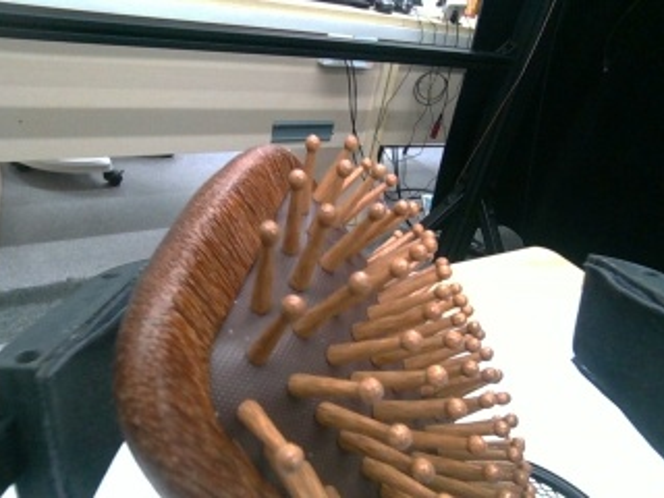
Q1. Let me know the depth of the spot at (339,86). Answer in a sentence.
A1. It's roughly 1.38 metres from the lens.

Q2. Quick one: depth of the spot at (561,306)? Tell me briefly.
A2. 0.44 metres or so.

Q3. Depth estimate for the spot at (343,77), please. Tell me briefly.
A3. 1.36 metres from the camera.

